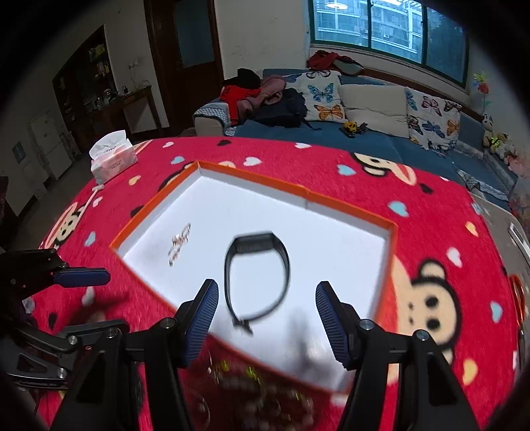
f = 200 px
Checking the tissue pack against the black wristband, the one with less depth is the black wristband.
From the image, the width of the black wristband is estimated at 7 centimetres.
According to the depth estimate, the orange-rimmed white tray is 23 centimetres from the camera.
